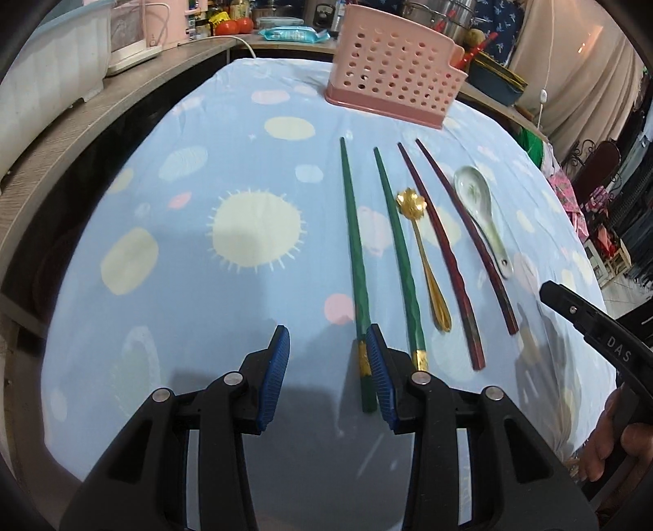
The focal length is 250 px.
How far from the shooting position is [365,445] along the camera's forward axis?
107mm

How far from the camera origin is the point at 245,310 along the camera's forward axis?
0.14 m

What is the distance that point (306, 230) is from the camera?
0.17 m

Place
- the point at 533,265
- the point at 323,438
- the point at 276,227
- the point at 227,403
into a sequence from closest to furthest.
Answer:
the point at 227,403 → the point at 323,438 → the point at 276,227 → the point at 533,265

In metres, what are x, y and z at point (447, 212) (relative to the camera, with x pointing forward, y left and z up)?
(0.210, -0.111, 0.048)

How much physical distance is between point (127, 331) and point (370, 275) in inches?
6.29

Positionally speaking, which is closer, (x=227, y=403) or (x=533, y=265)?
(x=227, y=403)

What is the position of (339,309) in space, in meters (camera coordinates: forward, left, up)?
(0.145, -0.007, -0.026)

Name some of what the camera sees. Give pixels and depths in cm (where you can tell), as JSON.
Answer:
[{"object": "white ceramic spoon", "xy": [482, 213], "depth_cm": 21.8}, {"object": "pink perforated utensil holder", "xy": [391, 73], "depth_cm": 24.5}, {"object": "wooden counter", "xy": [102, 110]}, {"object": "gold flower spoon", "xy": [424, 261], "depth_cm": 17.5}]

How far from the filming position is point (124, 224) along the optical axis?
0.476 ft

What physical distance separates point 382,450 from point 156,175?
262 millimetres

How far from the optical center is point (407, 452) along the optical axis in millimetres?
106

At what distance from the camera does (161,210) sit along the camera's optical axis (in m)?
0.16

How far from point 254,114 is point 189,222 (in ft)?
0.54

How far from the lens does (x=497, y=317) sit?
16.1cm

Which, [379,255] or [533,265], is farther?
[533,265]

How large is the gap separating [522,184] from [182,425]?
47.0 centimetres

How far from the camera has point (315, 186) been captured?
7.60 inches
